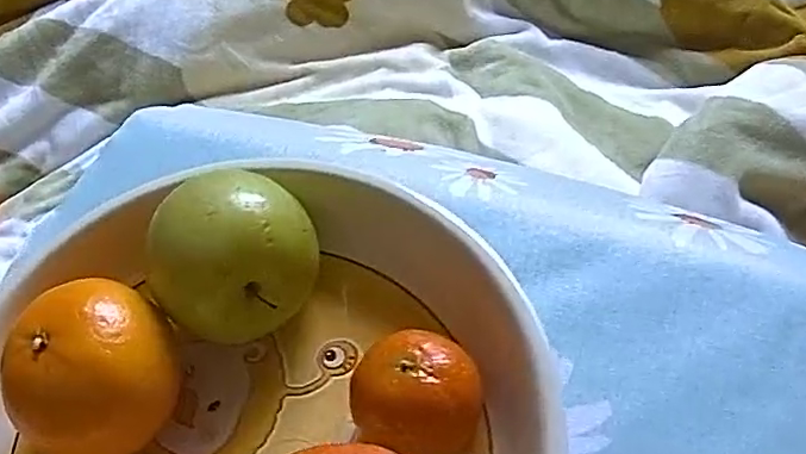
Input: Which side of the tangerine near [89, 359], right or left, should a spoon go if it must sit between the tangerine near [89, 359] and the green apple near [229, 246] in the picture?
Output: right
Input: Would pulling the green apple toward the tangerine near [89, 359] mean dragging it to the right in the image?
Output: no
